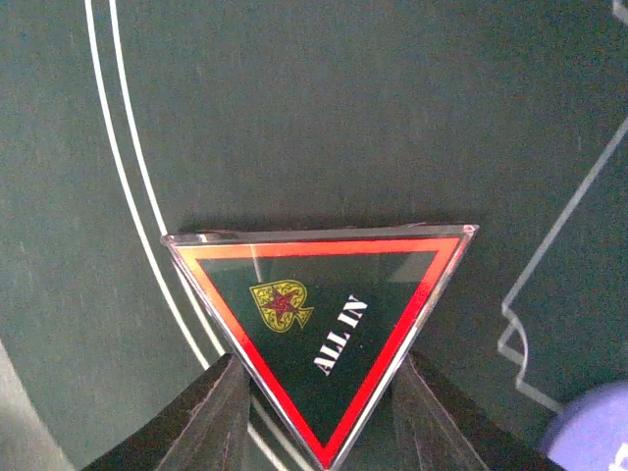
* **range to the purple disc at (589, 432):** 9.2 centimetres.
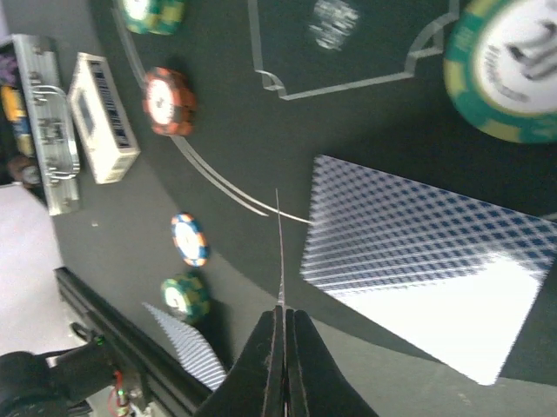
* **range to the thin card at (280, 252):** 17.8 centimetres.
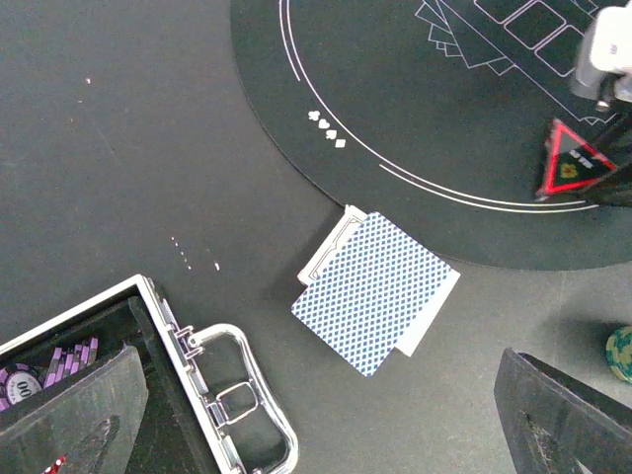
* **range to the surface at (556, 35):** 32.9 centimetres.
